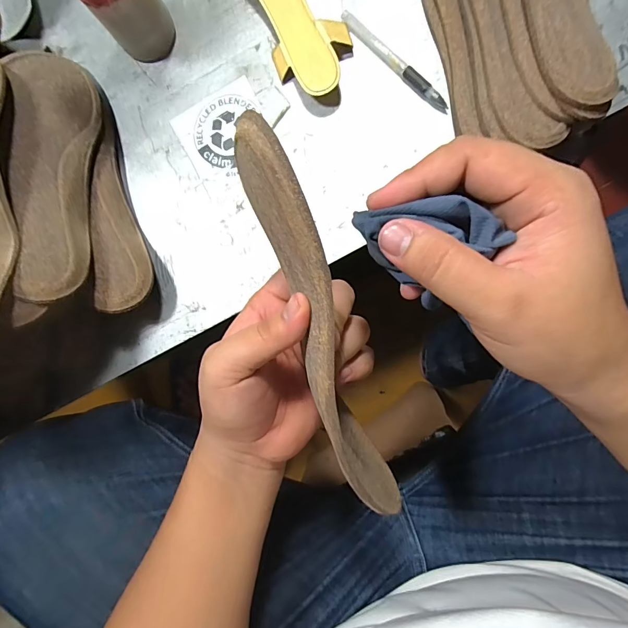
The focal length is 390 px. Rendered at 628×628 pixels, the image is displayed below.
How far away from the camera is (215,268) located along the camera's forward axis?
0.386 m

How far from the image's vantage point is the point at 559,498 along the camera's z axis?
0.320 metres

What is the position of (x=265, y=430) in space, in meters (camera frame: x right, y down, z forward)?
(-0.032, 0.077, 0.260)

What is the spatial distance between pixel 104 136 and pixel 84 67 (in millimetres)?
87

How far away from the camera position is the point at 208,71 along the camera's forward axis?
1.281ft

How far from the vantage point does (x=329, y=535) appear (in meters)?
0.386

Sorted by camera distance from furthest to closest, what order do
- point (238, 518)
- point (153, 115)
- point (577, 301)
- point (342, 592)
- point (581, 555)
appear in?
point (153, 115) > point (342, 592) > point (581, 555) > point (238, 518) > point (577, 301)

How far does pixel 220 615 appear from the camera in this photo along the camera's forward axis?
0.862 feet

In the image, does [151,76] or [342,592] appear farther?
[151,76]

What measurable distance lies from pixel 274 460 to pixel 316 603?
17.9 cm

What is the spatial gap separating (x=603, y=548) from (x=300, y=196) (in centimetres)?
35.4

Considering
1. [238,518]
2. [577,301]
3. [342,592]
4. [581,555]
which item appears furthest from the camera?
[342,592]

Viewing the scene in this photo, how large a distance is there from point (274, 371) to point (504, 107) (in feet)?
0.905

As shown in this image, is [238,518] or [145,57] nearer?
[238,518]

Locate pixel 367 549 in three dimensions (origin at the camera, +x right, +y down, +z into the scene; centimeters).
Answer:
(5.2, 22.6, 37.9)

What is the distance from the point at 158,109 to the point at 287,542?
1.460ft

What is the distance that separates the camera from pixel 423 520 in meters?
0.381

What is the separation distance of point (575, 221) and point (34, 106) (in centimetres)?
42.7

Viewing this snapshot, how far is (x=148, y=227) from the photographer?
0.395 meters

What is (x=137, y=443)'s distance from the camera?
37.5 cm

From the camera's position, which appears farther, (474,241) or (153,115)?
(153,115)

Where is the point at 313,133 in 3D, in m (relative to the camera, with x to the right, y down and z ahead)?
(-0.001, -0.172, 0.376)

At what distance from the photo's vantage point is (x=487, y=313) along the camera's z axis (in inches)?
6.78
